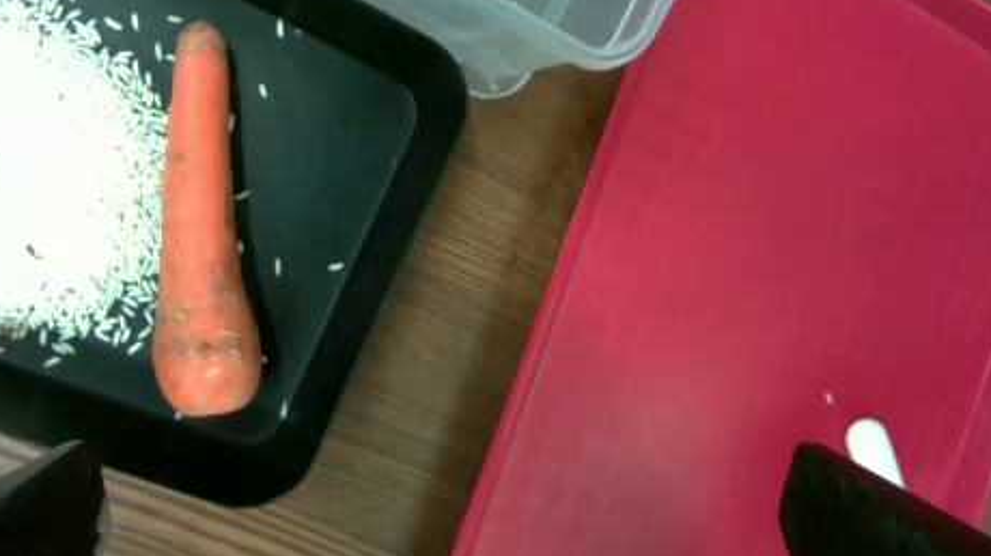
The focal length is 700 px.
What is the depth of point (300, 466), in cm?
26.9
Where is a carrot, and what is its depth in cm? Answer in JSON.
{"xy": [205, 356], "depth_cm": 24.5}
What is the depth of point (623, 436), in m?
0.337
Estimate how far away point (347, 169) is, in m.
0.294
